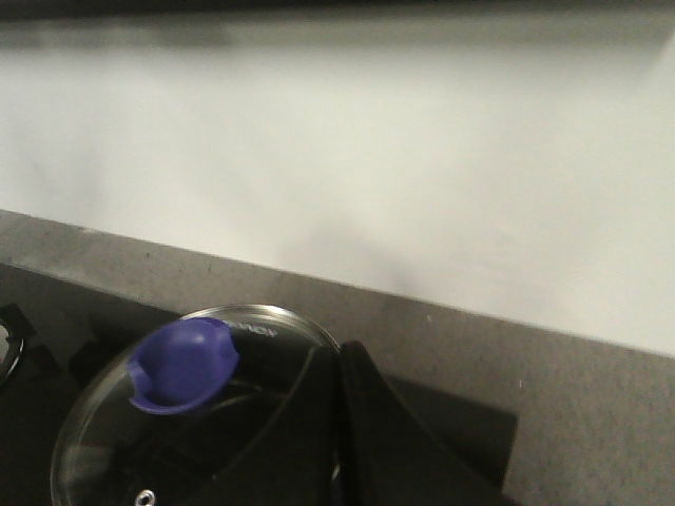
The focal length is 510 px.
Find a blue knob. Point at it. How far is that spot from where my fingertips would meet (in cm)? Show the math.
Where the fingertips would meet: pixel (344, 382), depth ~ 11.7 cm
Blue knob: pixel (181, 364), depth ~ 28.2 cm
Ahead = object depth - fingertip depth = 28.2 - 11.7 = 16.5 cm
Right of the fingertips ~ -8.7 cm
Down from the fingertips ~ 3.5 cm
Straight-line distance = sqrt(ahead**2 + right**2 + down**2) = sqrt(16.5**2 + (-8.7)**2 + 3.5**2) = 19.0 cm
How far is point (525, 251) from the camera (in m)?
0.47
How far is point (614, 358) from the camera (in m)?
0.46
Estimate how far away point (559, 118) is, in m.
0.39
